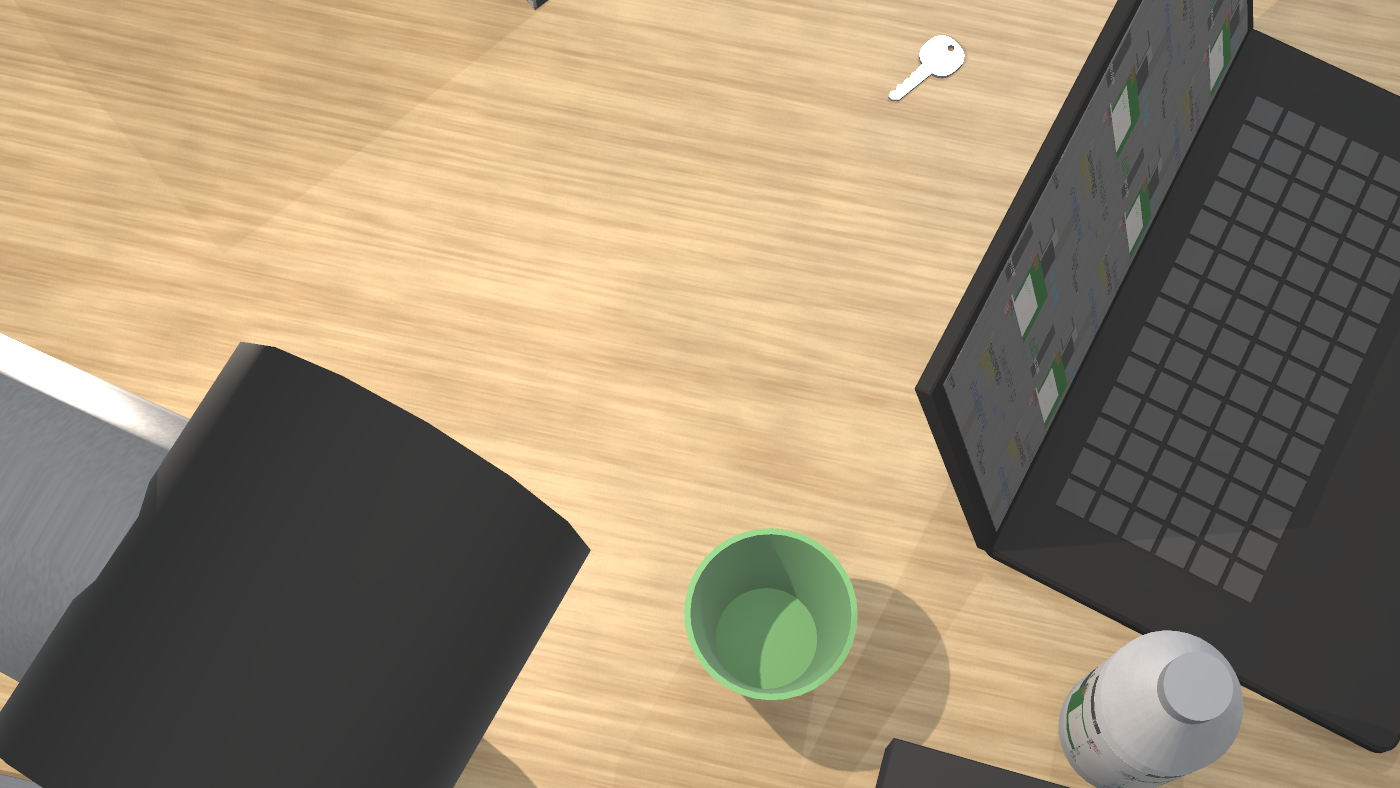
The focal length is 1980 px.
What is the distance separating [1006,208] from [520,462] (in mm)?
302

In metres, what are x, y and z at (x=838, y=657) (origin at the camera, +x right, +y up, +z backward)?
(0.066, -0.126, -0.945)

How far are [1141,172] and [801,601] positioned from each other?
281 mm

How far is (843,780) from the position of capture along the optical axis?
100.7cm

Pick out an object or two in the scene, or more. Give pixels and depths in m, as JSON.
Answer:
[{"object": "cup", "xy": [770, 614], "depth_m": 1.026}, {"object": "key", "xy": [932, 64], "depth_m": 1.114}]

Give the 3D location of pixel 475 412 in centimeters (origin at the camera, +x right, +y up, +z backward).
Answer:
(-12.1, -1.0, -106.2)

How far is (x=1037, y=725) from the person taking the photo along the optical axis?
1.01 m

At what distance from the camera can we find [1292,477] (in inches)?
40.81

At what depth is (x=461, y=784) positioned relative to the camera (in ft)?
3.30

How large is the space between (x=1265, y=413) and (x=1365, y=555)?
3.51 inches

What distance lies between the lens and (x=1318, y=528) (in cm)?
103.0

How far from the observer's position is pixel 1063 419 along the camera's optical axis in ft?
3.44

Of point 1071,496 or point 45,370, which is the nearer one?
point 45,370

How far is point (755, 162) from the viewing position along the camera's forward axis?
1.10 metres

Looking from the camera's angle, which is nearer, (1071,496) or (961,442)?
(961,442)

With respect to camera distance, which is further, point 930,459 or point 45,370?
point 930,459

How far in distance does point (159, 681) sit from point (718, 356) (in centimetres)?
69.8

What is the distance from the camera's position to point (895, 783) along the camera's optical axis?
956 mm
